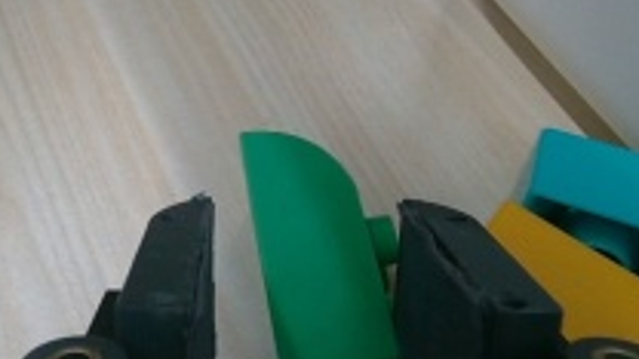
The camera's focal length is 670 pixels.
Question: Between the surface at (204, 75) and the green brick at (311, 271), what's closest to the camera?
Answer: The green brick at (311, 271)

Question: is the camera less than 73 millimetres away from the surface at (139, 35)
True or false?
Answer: False

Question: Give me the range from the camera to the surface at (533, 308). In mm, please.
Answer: 71 millimetres

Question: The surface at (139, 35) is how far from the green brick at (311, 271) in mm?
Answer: 109 millimetres

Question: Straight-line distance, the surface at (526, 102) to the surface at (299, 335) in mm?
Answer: 99 millimetres

